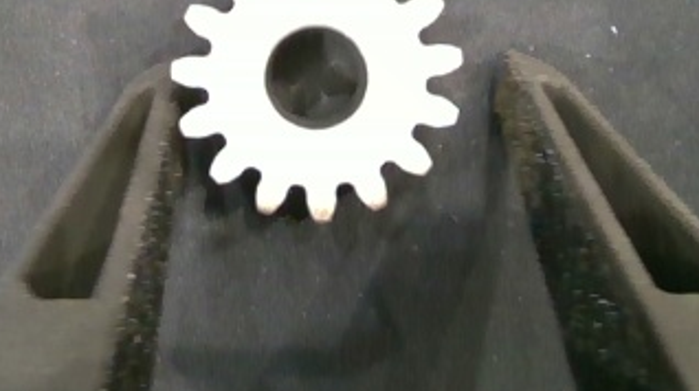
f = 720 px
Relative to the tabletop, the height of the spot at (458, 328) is 0.0 cm.
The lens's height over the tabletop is 12.9 cm.
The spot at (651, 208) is 4.1 cm above the tabletop.
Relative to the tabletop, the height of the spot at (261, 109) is 2.7 cm.
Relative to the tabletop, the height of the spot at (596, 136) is 3.1 cm.
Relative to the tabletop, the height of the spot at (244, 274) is 0.0 cm.
